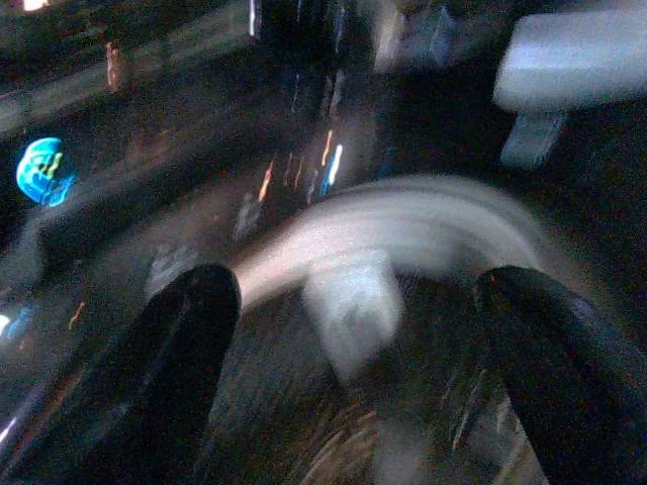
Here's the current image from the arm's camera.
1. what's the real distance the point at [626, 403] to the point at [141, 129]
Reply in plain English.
Approximately 32 centimeters.
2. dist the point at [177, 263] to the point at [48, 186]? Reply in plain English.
Roughly 11 centimeters.
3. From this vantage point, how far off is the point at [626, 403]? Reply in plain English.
It's about 6 centimeters away.
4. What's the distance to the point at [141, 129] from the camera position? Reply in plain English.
30 centimeters from the camera.
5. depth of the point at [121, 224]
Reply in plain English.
Depth: 32 centimeters.
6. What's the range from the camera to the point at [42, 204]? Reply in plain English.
Roughly 29 centimeters from the viewpoint.
